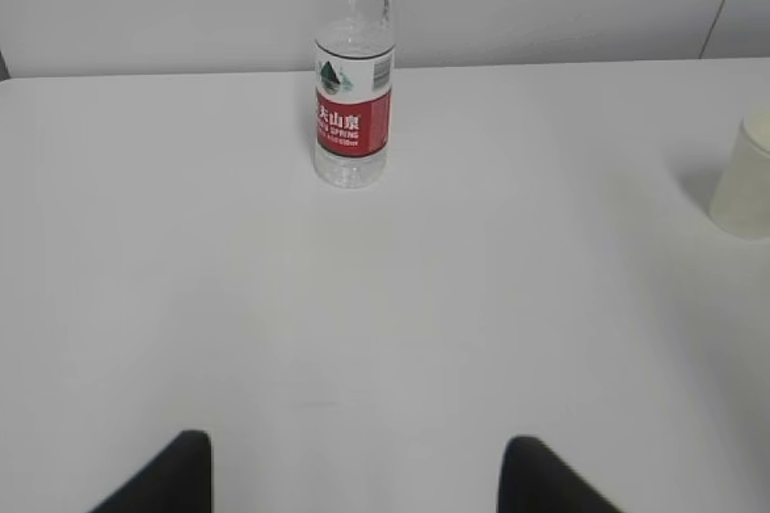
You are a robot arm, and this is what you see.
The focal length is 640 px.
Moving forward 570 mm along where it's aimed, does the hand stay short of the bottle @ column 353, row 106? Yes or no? No
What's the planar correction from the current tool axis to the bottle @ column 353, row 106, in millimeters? left by 3, up by 28
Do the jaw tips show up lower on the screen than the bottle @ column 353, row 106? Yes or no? Yes
